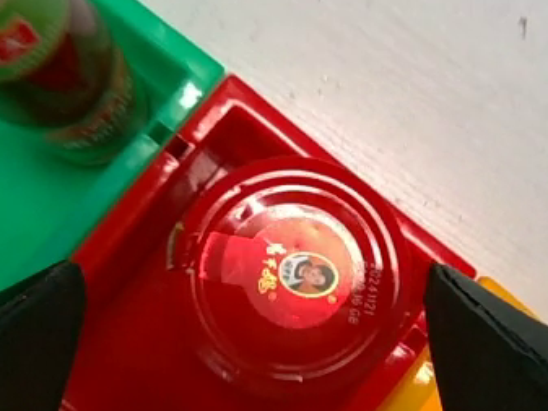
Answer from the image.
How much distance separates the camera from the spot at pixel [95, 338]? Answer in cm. 29.1 centimetres
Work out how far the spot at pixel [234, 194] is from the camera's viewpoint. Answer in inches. 6.9 inches
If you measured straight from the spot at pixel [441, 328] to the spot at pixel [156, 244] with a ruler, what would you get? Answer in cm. 16.8 centimetres
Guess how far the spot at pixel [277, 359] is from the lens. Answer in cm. 16.8 centimetres
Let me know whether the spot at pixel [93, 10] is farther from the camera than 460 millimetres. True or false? False
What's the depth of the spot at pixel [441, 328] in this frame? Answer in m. 0.135 metres
